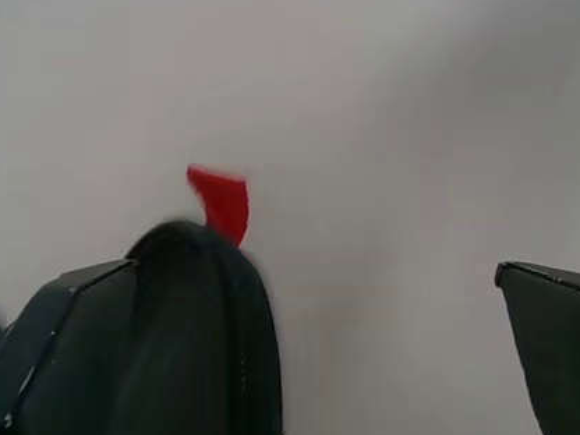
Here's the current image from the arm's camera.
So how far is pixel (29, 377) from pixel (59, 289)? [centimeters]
1.6 cm
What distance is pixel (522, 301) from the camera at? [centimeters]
9.7 cm
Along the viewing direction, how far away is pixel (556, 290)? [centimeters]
8.5 cm
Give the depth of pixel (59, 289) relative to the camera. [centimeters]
7.3 cm
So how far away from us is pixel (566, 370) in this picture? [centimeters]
8.0 cm
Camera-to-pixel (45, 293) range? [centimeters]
7.3 cm
